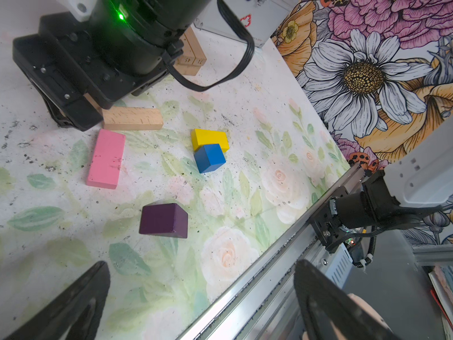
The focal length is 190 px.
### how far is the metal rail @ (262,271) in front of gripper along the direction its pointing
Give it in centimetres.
Estimated 11.7 centimetres.

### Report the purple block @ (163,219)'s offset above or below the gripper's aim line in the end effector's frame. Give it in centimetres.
It's 5.4 centimetres down in the gripper's frame.

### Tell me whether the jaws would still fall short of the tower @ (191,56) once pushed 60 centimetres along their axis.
No

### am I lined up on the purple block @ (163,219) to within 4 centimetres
No

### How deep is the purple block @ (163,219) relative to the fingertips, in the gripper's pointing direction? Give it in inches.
Close to 3.9 inches.

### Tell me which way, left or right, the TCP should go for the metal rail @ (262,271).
From what I can see, right.

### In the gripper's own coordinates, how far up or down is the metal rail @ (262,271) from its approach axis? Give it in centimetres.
It's 16.3 centimetres down in the gripper's frame.

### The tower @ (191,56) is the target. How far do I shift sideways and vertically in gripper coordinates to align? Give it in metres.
The gripper should go 0.016 metres left and 0.094 metres up.

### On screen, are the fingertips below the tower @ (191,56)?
Yes.

